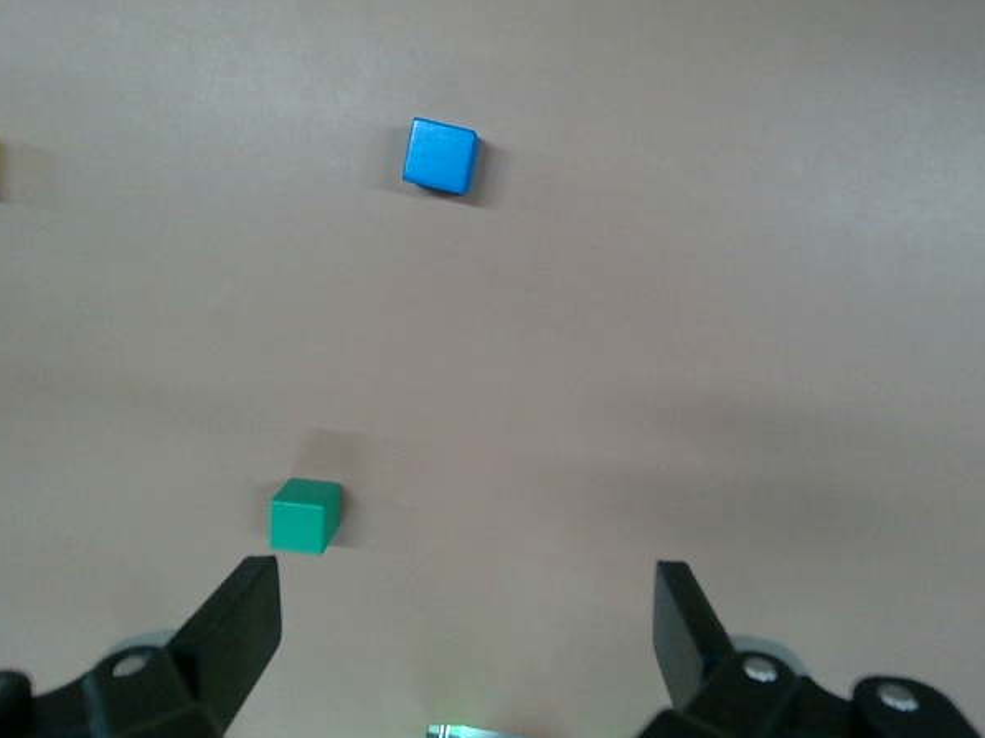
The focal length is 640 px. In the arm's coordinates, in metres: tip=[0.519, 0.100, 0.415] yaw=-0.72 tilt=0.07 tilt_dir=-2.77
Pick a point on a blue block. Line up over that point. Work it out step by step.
Blue block: at (439, 156)
Where the gripper would land: (513, 329)
Gap right in the picture ~ -0.055 m
Gap up in the picture ~ 0.147 m
Picture right, in the arm's axes = (cos(yaw), sin(yaw)) = (cos(-0.72), sin(-0.72)) = (0.752, -0.659)
Picture up, in the arm's axes = (-sin(yaw), cos(yaw)) = (0.659, 0.752)
Move = gap right * picture right + gap up * picture up = -0.055 * (0.752, -0.659) + 0.147 * (0.659, 0.752) = (0.056, 0.147) m
Goal = tip + move = (0.519, 0.100) + (0.056, 0.147) = (0.575, 0.247) m
Length of the move = sqrt(0.056**2 + 0.147**2) = 0.157 m
Lined up before moving (within 0.02 m)? 0.157 >= 0.02, so no
